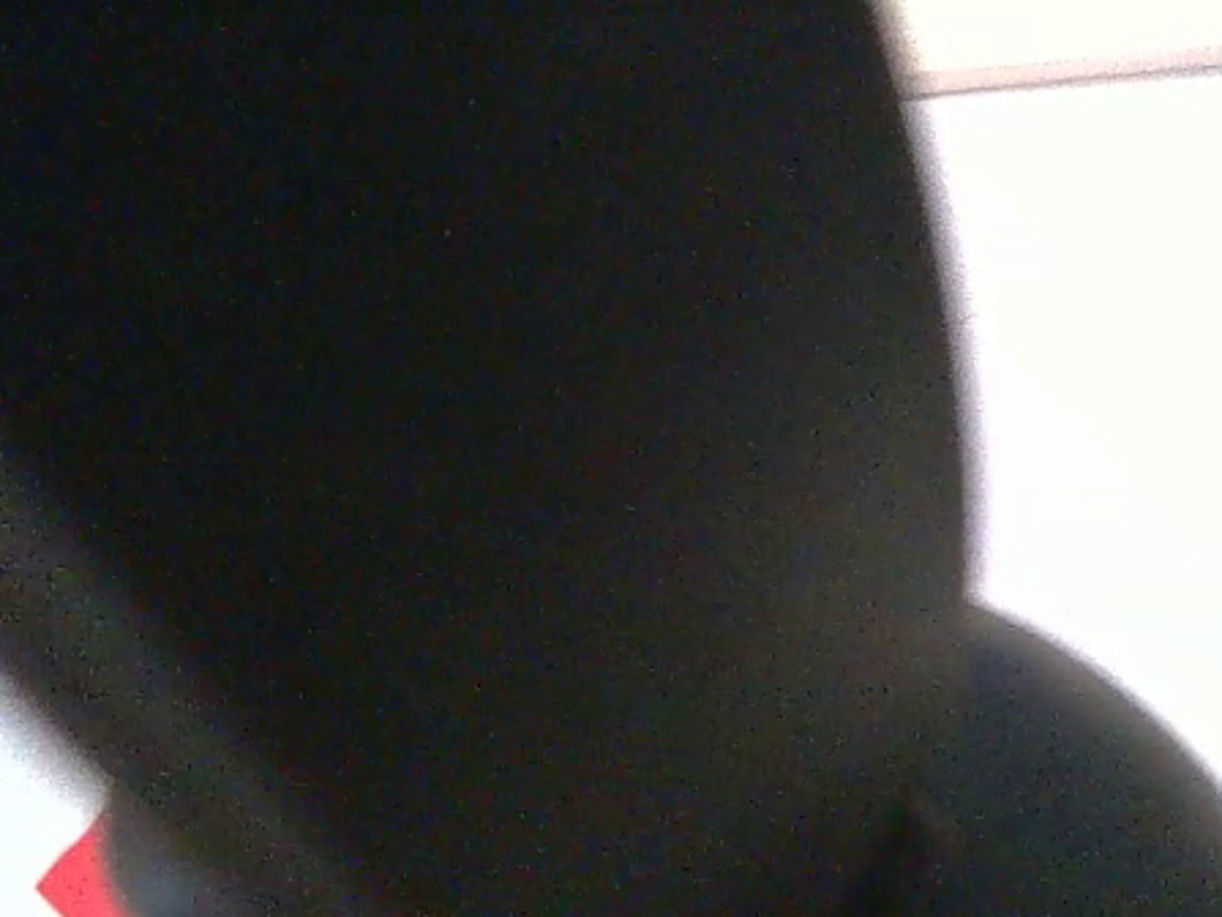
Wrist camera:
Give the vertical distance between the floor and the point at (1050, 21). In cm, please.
It's 1.9 cm up.
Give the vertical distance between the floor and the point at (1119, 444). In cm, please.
Its height is 0.0 cm.
